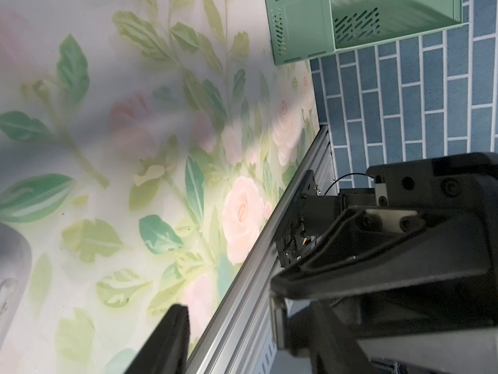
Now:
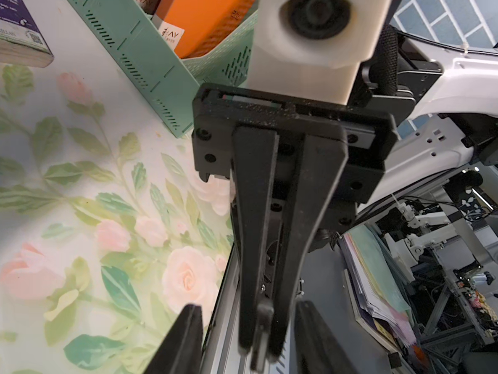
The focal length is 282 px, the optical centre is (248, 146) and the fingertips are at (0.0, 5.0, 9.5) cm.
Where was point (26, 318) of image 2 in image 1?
[119, 170]
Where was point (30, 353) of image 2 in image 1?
[114, 208]
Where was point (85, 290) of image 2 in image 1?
[170, 172]
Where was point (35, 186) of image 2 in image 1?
[161, 34]
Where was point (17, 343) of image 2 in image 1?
[107, 191]
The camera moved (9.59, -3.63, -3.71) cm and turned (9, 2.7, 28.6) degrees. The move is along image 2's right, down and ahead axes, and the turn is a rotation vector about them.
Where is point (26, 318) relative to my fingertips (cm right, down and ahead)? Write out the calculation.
In image 1: (119, 170)
Lens distortion: small
Without the rotation = (119, 170) rotated by (-9, -2.7, -28.6) degrees = (138, 282)
Disparity in x = 138 - 26 = 112 px
Pixels from centre = 138 - 248 = -110 px
Depth = (focal length * move right - pixels from centre * move ahead) / disparity = (282 * 9.59 - (-110) * (-3.71)) / 112 = (2704.38 - 408.1) / 112 = 2296.28 / 112 = 20.5 cm
Right of the camera ~ -16.2 cm
Down from the camera ~ 11.7 cm
From the fingertips = (right, down, depth) - fingertips = (-16.2, 11.7, 20.5) - (0.0, 5.0, 9.5) = (-16.2, 6.7, 11.0) cm
Is that point where the fingertips would close? no
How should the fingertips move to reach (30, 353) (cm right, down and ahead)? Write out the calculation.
In image 1: (114, 208)
Lens distortion: small
Without the rotation = (114, 208) rotated by (-9, -2.7, -28.6) degrees = (150, 323)
Disparity in x = 150 - 30 = 120 px
Pixels from centre = 150 - 248 = -98 px
Depth = (focal length * move right - pixels from centre * move ahead) / disparity = (282 * 9.59 - (-98) * (-3.71)) / 120 = (2704.38 - 363.58) / 120 = 2340.8 / 120 = 19.5 cm
Right of the camera ~ -15.1 cm
Down from the camera ~ 13.3 cm
From the fingertips = (right, down, depth) - fingertips = (-15.1, 13.3, 19.5) - (0.0, 5.0, 9.5) = (-15.1, 8.3, 10.0) cm
Is that point where the fingertips would close? no
